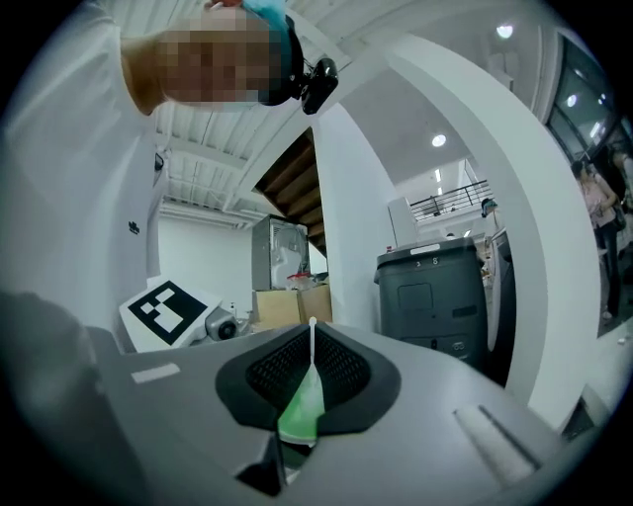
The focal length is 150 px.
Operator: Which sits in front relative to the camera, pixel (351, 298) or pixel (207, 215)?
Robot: Going with pixel (351, 298).
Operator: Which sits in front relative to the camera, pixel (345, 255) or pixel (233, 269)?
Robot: Going with pixel (345, 255).
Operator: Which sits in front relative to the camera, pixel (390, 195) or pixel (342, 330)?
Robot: Going with pixel (342, 330).
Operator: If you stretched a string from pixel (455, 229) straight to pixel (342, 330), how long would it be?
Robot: About 512 cm apart.
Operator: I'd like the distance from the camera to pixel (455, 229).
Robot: Approximately 334 cm.
